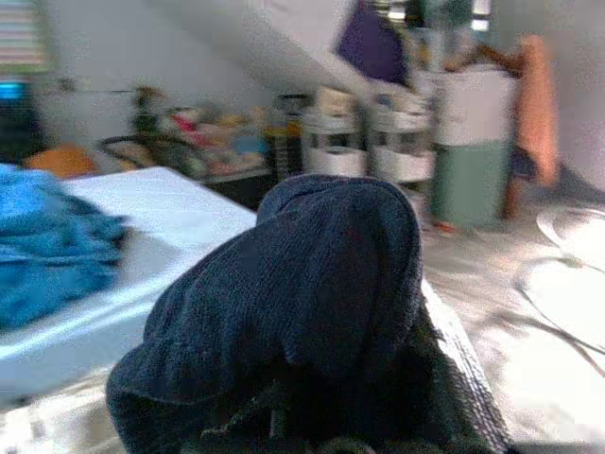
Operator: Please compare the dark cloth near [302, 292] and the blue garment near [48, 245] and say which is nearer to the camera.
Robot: The dark cloth is in front.
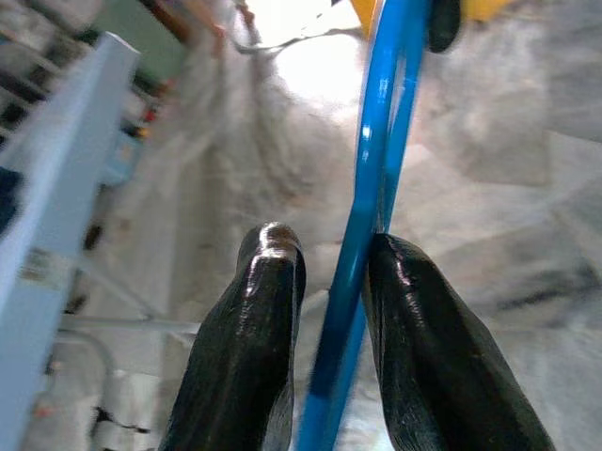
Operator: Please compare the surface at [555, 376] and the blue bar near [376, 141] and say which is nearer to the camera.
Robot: The blue bar near [376, 141] is in front.
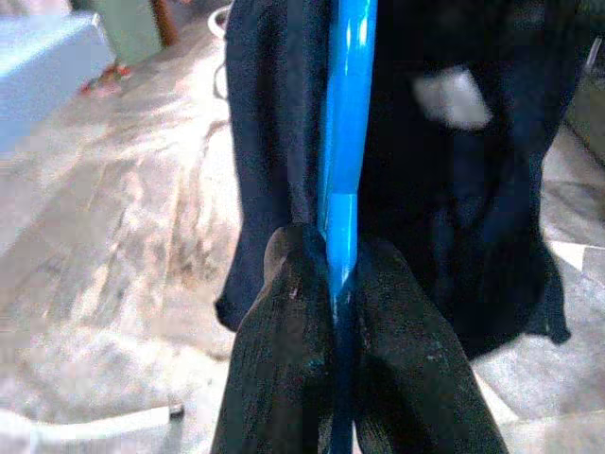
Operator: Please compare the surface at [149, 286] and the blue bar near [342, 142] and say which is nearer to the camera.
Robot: The blue bar near [342, 142] is in front.
